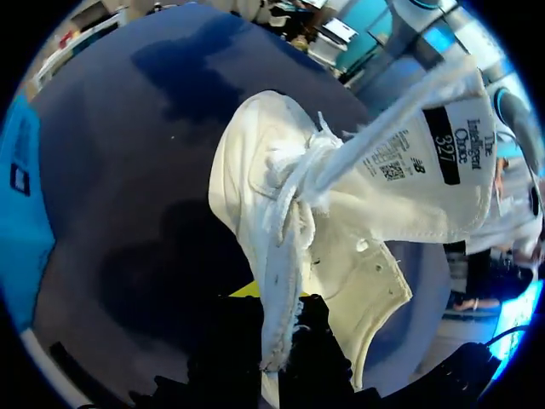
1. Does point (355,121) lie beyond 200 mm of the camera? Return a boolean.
true
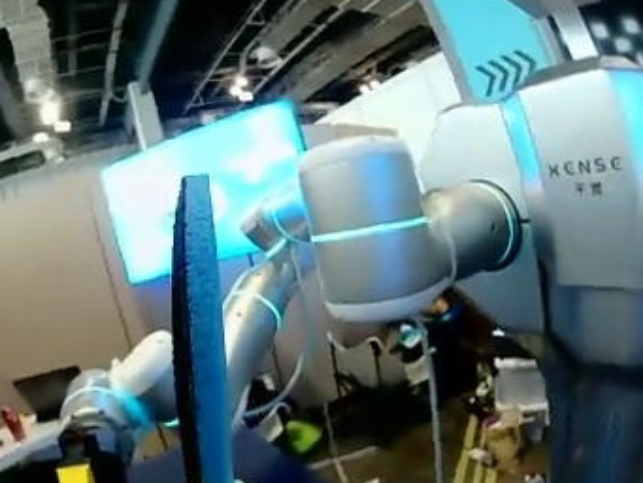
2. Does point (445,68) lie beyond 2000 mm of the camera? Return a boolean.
true
